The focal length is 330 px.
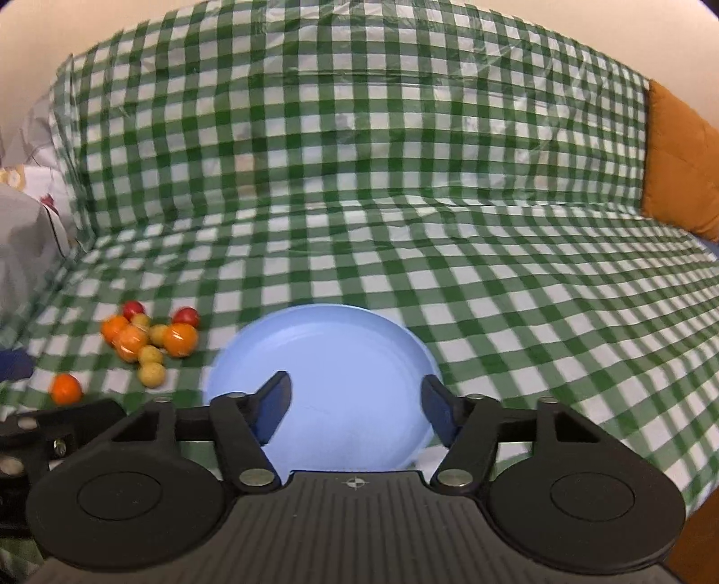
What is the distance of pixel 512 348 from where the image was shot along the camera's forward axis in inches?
13.32

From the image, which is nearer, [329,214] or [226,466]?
[226,466]

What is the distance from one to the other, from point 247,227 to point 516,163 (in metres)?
0.55

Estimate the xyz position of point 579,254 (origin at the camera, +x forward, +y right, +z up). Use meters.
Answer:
(0.498, 0.397, 0.082)

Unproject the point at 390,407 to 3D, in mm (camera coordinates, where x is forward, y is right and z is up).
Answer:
(281, 30, -92)

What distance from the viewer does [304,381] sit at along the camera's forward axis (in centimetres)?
30.1

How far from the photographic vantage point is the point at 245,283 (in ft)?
1.37

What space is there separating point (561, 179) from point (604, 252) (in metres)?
0.22

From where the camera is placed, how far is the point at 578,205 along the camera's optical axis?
2.032 ft

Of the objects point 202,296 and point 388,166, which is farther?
point 388,166

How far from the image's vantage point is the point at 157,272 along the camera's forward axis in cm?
43.2

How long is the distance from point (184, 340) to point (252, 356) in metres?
0.08

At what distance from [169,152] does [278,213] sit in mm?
241

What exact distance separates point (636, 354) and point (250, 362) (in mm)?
460

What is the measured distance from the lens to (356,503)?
5.1 centimetres

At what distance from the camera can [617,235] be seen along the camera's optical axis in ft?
1.87

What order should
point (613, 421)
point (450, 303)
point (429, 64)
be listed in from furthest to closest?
point (429, 64) > point (450, 303) > point (613, 421)

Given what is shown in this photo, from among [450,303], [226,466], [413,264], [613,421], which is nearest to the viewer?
[226,466]

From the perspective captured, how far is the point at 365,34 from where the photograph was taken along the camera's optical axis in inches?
18.42

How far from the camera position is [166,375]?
0.994 feet

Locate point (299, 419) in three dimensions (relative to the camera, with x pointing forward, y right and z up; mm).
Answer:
(269, -48, -100)

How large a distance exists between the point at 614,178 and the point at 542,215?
346mm

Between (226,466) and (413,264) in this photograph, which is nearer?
(226,466)
